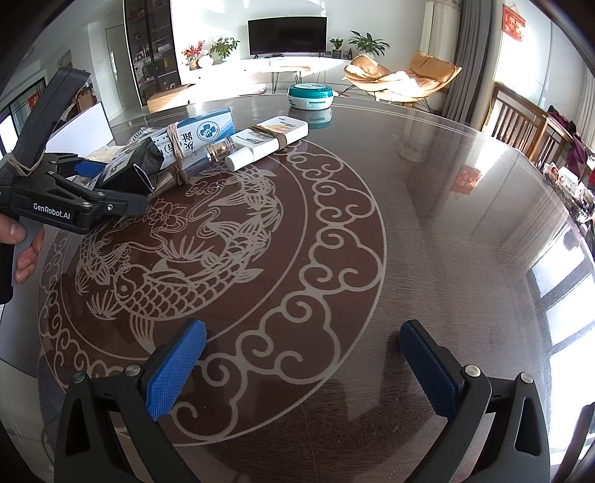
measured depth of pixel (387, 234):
15.3 centimeters
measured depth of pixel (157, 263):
13.8 centimeters
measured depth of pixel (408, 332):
9.8 centimeters
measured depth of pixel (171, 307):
11.9 centimeters
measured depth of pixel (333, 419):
8.7 centimeters
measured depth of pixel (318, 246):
14.6 centimeters
